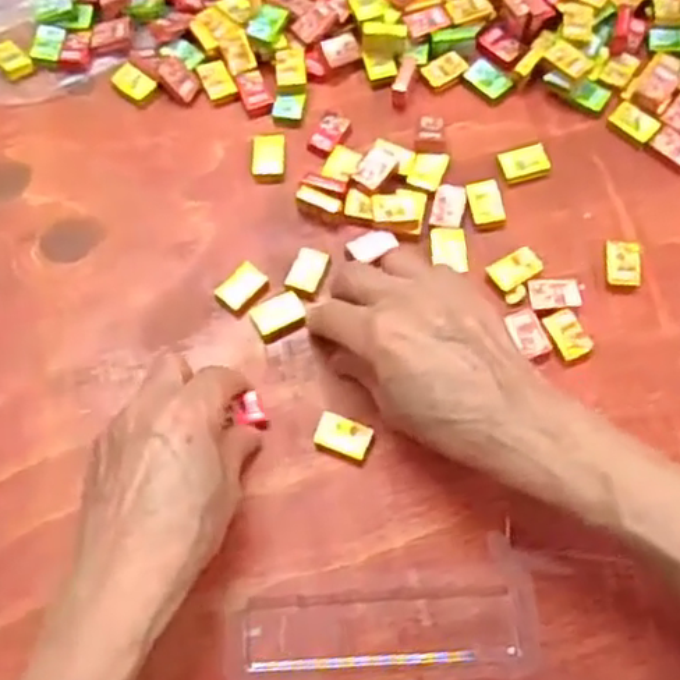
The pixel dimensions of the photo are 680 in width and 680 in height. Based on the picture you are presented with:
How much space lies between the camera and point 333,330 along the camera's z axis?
0.395 meters

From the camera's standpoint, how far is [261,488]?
0.414 m

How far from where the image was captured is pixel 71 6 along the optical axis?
0.507 metres

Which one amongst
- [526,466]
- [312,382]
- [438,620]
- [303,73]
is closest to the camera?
[526,466]

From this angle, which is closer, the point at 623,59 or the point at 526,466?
the point at 526,466

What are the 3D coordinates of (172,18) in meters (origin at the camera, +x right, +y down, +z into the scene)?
(-0.101, -0.194, 0.501)

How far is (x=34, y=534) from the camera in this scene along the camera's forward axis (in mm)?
404

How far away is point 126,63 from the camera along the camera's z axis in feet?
1.646

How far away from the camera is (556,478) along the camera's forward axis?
341 millimetres

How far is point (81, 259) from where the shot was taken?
1.510 feet

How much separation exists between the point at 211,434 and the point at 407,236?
0.166m

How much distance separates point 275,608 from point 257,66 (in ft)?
1.003

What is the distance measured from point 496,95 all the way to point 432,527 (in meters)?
0.251

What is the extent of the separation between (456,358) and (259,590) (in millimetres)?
141

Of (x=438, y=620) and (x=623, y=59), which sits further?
(x=623, y=59)

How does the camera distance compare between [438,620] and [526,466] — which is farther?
[438,620]

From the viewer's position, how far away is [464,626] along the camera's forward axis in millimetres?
389

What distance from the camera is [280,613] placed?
1.275 feet

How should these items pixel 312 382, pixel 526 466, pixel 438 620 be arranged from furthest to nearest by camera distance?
pixel 312 382 > pixel 438 620 > pixel 526 466

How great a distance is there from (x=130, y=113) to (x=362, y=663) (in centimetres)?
33.0

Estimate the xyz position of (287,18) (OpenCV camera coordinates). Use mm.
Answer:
(-31, -191, 495)

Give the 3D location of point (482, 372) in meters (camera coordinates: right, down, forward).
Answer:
(0.061, 0.014, 0.360)

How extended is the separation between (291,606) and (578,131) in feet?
0.998
